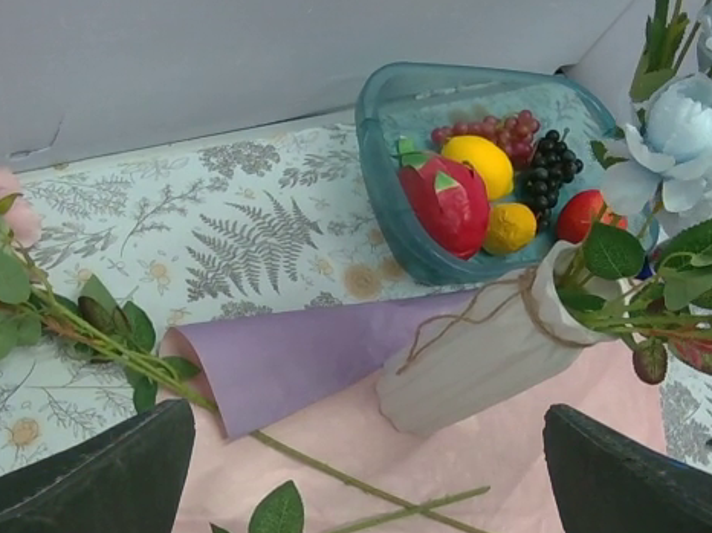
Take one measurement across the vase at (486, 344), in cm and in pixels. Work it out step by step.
Real size ≈ 7.4 cm
Opposite edges: (464, 307), (516, 393)
Size in pixels = √((516 - 464)² + (393 - 307)²) = 100 px
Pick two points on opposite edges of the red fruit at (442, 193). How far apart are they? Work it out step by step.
Real size ≈ 12.3 cm
Opposite edges: (402, 153), (485, 236)
Size in pixels = √((485 - 402)² + (236 - 153)²) = 117 px
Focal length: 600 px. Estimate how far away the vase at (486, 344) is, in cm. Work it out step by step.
Depth = focal length · real size / size in pixels = 600 · 7.4 / 100 = 44.4 cm
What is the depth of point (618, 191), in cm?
31.4
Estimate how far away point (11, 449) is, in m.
0.422
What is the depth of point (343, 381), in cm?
54.4
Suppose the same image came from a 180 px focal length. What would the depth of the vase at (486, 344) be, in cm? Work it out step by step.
Depth = focal length · real size / size in pixels = 180 · 7.4 / 100 = 13.3 cm
